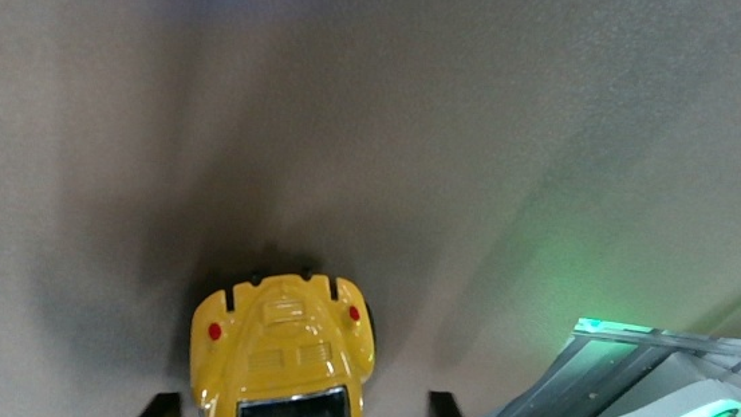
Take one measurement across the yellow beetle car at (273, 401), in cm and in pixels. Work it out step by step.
Real span ~ 3.9 cm
Edges: (198, 405), (362, 398)
Span in pixels = sqrt((362 - 198)**2 + (405 - 398)**2) = 164 px
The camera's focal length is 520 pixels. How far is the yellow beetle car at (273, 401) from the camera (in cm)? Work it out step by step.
Depth = focal length * real span / span in pixels = 520 * 3.9 / 164 = 12.4 cm
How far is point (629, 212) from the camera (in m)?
0.15
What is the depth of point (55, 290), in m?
0.12
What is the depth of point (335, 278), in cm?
13.8
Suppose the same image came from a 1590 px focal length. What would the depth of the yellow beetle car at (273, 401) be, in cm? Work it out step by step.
Depth = focal length * real span / span in pixels = 1590 * 3.9 / 164 = 37.8 cm
